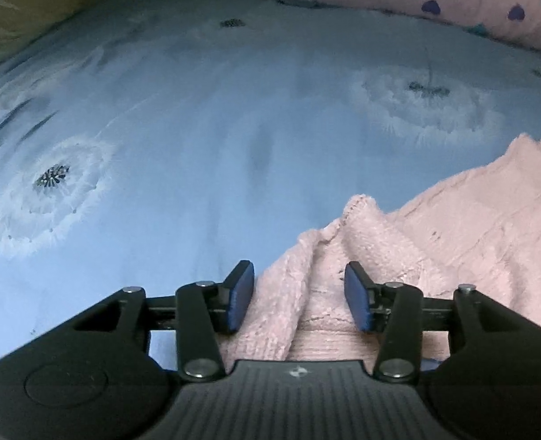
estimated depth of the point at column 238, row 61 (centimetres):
37.8
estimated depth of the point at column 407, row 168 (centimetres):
22.8
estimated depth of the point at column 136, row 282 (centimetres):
17.6
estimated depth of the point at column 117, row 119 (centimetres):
29.6
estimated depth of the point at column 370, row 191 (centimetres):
21.5
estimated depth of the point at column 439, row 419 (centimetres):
4.5
